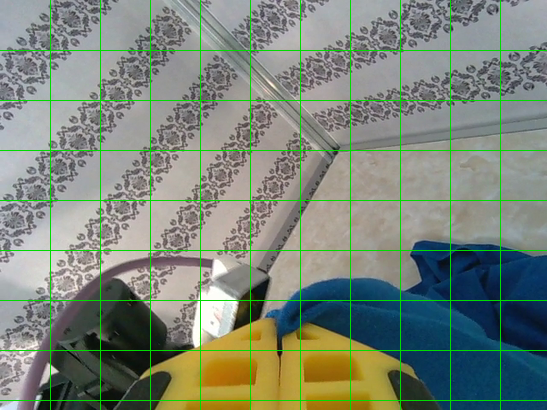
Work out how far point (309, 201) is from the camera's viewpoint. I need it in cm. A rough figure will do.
85cm.
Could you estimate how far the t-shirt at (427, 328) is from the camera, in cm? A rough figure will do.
9cm.
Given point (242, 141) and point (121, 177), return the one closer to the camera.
Point (121, 177).
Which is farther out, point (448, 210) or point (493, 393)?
Point (448, 210).
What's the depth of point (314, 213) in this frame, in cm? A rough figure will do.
78cm.
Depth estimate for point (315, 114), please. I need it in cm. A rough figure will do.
84cm.
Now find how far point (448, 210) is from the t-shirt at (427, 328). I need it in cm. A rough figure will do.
48cm.
